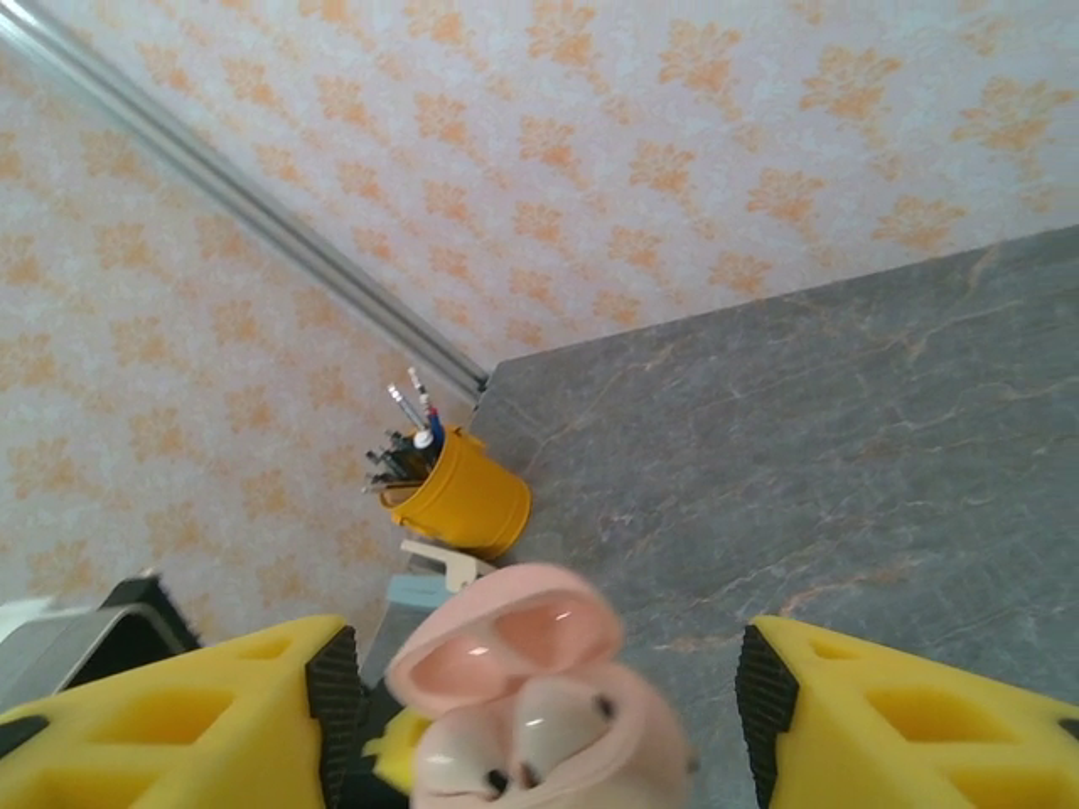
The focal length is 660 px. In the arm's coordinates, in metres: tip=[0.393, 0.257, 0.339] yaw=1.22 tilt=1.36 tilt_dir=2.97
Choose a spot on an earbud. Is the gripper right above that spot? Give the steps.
Earbud: at (560, 715)
Spot straight below the gripper: (638, 697)
Offset right in the image ≈ -0.013 m
Offset up in the image ≈ 0.000 m
Image right, in the arm's axes = (cos(yaw), sin(yaw)) = (cos(1.22), sin(1.22)) = (0.344, 0.939)
Image up, in the arm's axes = (-sin(yaw), cos(yaw)) = (-0.939, 0.344)
Move = offset right × image right + offset up × image up = -0.013 × (0.344, 0.939) + 0.000 × (-0.939, 0.344) = (-0.004, -0.012) m
Target = tip + move = (0.393, 0.257) + (-0.004, -0.012) = (0.389, 0.245) m
Length of the move = √((-0.004)² + (-0.012)²) = 0.013 m
Lined up (within 0.02 m)? 0.013 < 0.02, so yes
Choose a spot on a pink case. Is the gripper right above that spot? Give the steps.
Pink case: at (530, 622)
Spot straight below the gripper: (638, 697)
Offset right in the image ≈ -0.017 m
Offset up in the image ≈ 0.017 m
Image right, in the arm's axes = (cos(yaw), sin(yaw)) = (cos(1.22), sin(1.22)) = (0.344, 0.939)
Image up, in the arm's axes = (-sin(yaw), cos(yaw)) = (-0.939, 0.344)
Move = offset right × image right + offset up × image up = -0.017 × (0.344, 0.939) + 0.017 × (-0.939, 0.344) = (-0.022, -0.010) m
Target = tip + move = (0.393, 0.257) + (-0.022, -0.010) = (0.371, 0.247) m
Length of the move = √((-0.022)² + (-0.010)²) = 0.024 m
Lined up (within 0.02 m)? 0.024 ≥ 0.02, so no
